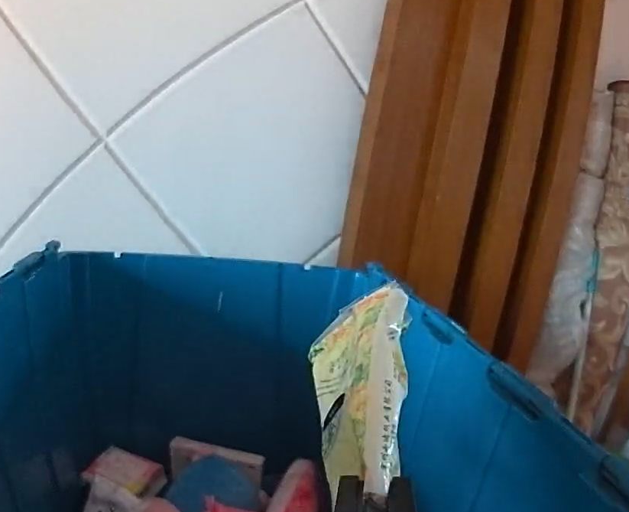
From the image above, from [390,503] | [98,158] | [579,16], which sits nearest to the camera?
[390,503]

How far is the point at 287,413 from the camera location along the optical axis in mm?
559

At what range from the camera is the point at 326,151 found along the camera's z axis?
32.76 inches

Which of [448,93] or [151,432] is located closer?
[151,432]

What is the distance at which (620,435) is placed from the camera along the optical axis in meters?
1.114

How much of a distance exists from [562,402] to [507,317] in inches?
11.79

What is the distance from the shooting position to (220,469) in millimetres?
458

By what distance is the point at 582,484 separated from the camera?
180 mm

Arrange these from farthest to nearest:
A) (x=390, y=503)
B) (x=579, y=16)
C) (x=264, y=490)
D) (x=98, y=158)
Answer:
(x=579, y=16) > (x=98, y=158) > (x=264, y=490) > (x=390, y=503)

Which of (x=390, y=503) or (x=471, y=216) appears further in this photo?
(x=471, y=216)

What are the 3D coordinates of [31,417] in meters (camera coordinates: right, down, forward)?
(-0.262, 0.127, 0.356)

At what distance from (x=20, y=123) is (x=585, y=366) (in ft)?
4.080

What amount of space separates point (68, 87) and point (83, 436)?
20.28 inches

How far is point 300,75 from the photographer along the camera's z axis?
2.564 feet

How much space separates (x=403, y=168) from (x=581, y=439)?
0.623m

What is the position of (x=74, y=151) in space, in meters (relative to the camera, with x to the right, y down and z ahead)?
(-0.378, -0.182, 0.671)

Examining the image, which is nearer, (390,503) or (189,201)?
(390,503)

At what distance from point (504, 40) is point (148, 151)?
623mm

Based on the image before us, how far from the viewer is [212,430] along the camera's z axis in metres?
0.544

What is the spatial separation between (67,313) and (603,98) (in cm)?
113.1

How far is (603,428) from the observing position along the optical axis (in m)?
1.096

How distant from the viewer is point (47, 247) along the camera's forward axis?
1.493 ft

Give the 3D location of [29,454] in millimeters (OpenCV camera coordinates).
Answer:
(-259, 155, 335)
